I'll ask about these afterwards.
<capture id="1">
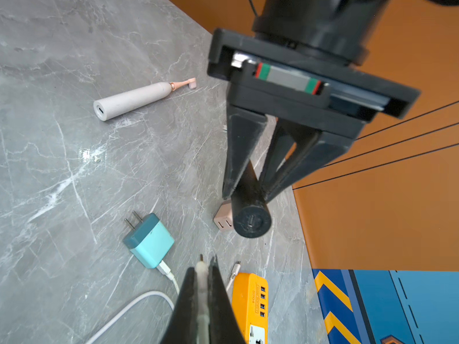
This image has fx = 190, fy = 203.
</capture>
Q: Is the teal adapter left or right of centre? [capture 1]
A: Left.
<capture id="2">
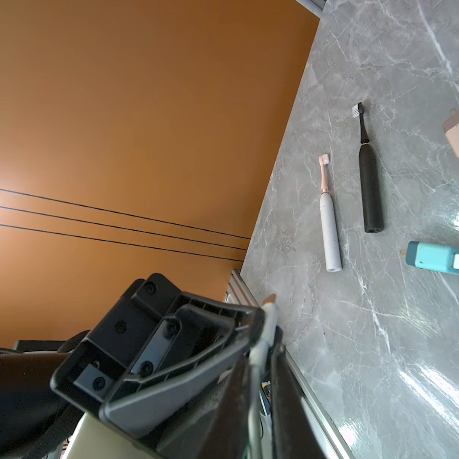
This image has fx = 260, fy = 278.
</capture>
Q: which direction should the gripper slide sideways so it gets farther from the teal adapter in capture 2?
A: Left.
